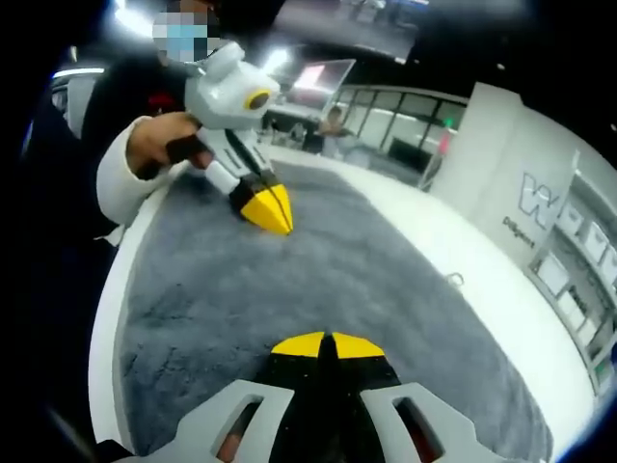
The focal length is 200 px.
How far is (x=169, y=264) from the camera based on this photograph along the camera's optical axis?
0.445 ft

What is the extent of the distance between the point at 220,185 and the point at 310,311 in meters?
0.165

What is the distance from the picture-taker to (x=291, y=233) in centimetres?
23.4

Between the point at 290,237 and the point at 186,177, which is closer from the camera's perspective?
the point at 290,237

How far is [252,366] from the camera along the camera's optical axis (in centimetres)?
9.1

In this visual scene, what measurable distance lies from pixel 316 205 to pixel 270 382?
289 mm

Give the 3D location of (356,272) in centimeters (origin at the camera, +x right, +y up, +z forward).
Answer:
(3.5, -3.3, 20.1)

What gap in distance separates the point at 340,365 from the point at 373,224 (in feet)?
0.896

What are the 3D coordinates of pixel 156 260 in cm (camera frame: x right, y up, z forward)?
(-14.2, -1.9, 13.4)

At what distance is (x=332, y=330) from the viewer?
0.126 metres

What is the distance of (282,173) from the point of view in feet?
1.528

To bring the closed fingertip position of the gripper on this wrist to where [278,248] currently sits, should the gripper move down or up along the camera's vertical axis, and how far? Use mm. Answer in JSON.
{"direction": "up", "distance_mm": 46}

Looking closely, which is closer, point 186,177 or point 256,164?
point 256,164

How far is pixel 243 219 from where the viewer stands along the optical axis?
23.0cm

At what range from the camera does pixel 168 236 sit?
0.536ft

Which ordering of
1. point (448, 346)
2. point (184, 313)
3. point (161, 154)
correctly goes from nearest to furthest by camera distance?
point (184, 313)
point (448, 346)
point (161, 154)

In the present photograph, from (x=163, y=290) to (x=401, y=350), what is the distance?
182mm

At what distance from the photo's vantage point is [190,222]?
0.195m

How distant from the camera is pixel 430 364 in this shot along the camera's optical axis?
0.118 m

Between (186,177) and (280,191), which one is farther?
(186,177)

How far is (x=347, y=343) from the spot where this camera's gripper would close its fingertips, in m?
0.030

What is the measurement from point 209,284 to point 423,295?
0.204m

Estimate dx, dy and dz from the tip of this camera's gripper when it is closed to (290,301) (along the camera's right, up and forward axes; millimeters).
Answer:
(-33, 10, 15)

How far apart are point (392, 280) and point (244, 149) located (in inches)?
9.12

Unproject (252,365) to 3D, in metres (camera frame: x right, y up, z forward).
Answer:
(-0.038, -0.069, 0.092)

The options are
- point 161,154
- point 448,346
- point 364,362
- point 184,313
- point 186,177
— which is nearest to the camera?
point 364,362

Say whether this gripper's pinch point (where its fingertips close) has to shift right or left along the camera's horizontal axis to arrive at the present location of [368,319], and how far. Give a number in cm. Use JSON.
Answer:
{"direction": "right", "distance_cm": 2.5}
